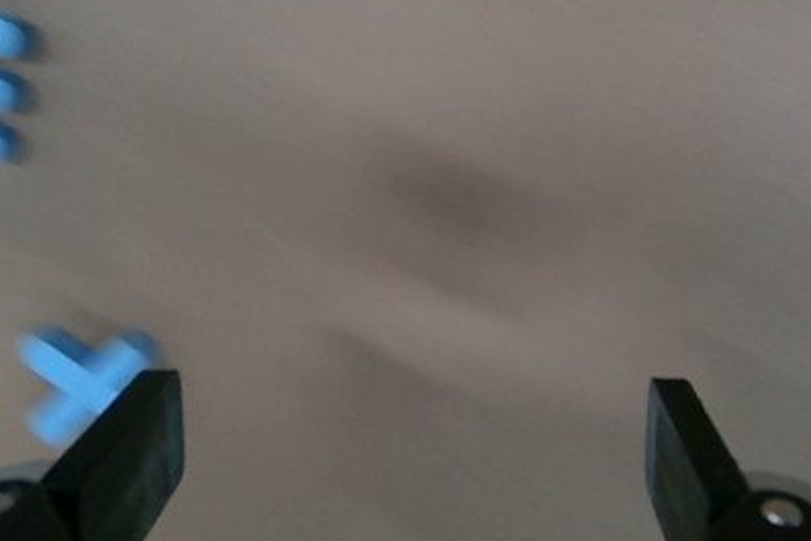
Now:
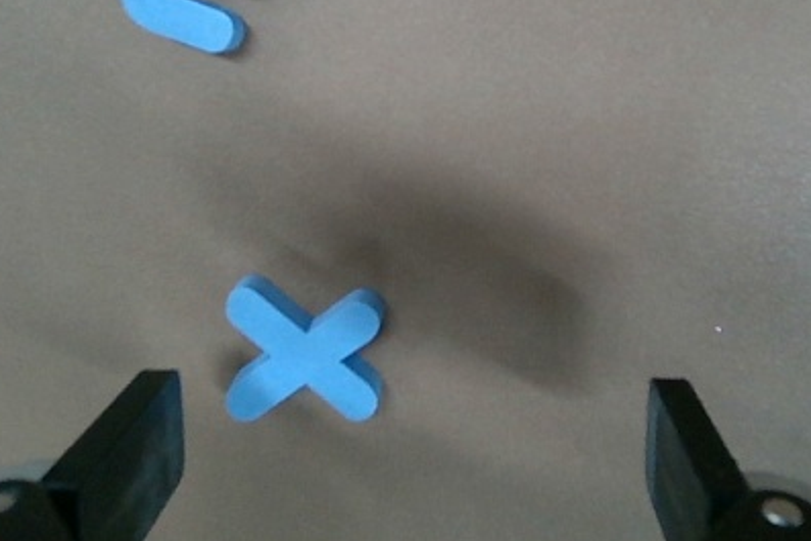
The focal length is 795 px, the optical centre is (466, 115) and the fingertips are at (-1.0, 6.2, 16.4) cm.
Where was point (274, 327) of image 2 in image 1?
[67, 371]
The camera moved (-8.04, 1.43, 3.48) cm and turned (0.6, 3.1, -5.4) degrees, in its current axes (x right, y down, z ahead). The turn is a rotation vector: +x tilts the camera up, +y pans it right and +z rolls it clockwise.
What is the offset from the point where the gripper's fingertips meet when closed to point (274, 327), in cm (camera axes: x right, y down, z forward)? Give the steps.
Same point in image 1: (67, 371)
Lens distortion: small
Without the rotation = (67, 371) rotated by (-0.6, -3.1, 5.4) degrees = (-14, 346)
Shift in x = -14 - 274 = -288 px
Pixels from centre = -14 - 466 = -480 px
Depth = (focal length · move right - pixels from centre · move ahead) / shift = (795 · (-8.04) - (-480) · 3.48) / (-288) = (-6391.8 - (-1670.4)) / (-288) = -4721.4 / (-288) = 16.4 cm
Right of the camera = (x - centre x) · depth / focal length = (274 - 466) · 16.4 / 795 = -4.0 cm
Down from the camera = (y - centre y) · depth / focal length = (327 - 115) · 16.4 / 795 = 4.4 cm
From the fingertips = (right, down, depth) - fingertips = (-4.0, 4.4, 16.4) - (-1.0, 6.2, 16.4) = (-3.0, -1.8, 0.0) cm
Between the fingers? no
